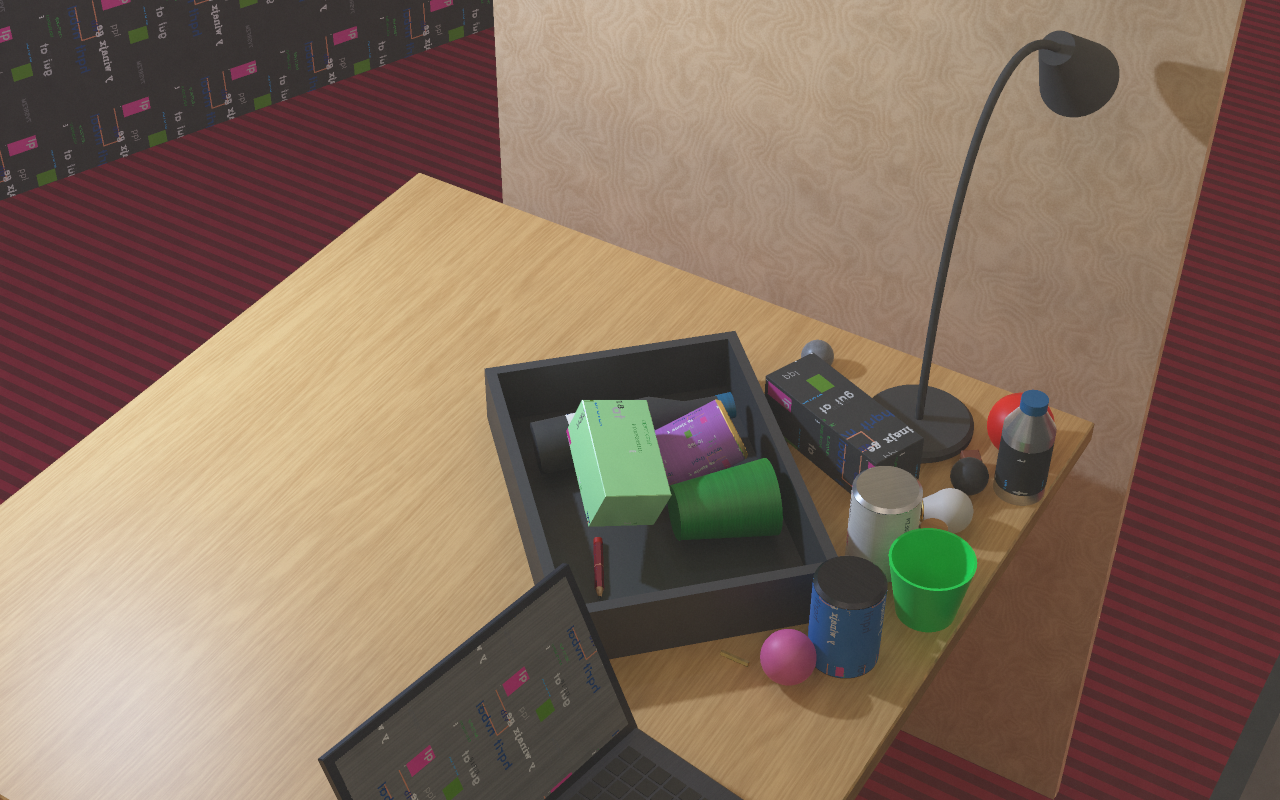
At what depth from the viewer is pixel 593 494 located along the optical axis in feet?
6.609

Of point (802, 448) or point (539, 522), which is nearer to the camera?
point (539, 522)

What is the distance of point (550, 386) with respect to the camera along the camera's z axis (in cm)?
222.5

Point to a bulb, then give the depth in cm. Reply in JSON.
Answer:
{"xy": [948, 509], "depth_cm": 207.4}

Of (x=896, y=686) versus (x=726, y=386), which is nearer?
(x=896, y=686)

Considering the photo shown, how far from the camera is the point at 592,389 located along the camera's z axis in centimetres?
224.4

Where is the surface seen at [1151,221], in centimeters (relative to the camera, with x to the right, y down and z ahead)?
(61.3, -21.4, 229.6)

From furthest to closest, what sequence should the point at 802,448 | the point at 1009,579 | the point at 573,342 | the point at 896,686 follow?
the point at 1009,579
the point at 573,342
the point at 802,448
the point at 896,686

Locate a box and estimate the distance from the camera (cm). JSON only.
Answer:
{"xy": [838, 422], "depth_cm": 213.7}

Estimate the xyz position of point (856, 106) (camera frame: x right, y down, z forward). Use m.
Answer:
(0.275, -0.373, 2.434)

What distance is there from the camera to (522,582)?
204.7 centimetres

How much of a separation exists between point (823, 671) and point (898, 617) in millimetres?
116

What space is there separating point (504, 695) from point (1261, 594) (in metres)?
1.965

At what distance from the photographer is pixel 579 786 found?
71.92 inches

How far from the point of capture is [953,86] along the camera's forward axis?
92.06 inches

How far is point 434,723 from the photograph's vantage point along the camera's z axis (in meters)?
1.715

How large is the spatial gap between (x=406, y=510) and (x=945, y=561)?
1.949ft

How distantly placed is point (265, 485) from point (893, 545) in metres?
0.709

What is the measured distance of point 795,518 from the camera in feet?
6.785
